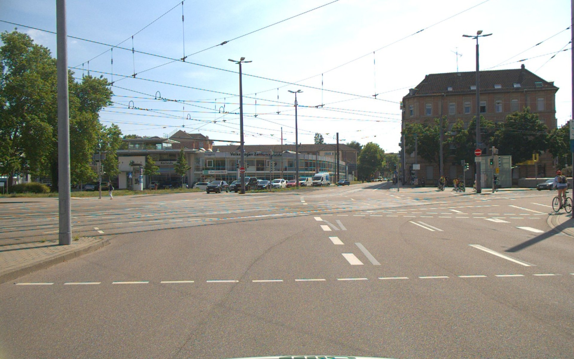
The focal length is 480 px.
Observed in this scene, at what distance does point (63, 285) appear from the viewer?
7182 mm

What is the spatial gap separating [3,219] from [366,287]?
1930cm

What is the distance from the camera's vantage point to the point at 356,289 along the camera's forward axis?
23.3 feet

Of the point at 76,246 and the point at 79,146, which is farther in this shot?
the point at 79,146

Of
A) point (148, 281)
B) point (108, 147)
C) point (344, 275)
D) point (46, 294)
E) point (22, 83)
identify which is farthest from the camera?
point (108, 147)

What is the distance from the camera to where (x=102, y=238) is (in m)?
11.8

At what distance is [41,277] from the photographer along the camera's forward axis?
7.70 meters

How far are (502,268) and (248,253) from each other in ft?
16.5

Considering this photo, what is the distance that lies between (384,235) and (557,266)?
5.23 meters

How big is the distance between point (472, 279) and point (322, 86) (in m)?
21.5

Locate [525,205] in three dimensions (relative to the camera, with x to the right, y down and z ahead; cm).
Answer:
(1262, 150, 2605)

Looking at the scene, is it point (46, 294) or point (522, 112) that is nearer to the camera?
point (46, 294)

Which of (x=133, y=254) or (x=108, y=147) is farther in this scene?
(x=108, y=147)

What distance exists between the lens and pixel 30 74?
191 ft

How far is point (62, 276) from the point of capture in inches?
309

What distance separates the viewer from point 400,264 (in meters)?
9.36

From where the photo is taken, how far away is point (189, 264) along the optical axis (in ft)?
29.8

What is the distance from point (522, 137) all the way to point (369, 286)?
75.1 metres

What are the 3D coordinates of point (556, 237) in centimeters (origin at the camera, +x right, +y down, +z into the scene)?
(754, 164, 1373)

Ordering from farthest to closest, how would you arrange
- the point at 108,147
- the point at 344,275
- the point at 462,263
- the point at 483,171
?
the point at 108,147 → the point at 483,171 → the point at 462,263 → the point at 344,275

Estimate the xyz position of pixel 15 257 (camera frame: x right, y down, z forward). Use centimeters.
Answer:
(-514, 144, 900)

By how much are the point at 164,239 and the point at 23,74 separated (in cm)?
5988

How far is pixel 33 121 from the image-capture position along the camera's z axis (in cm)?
5785
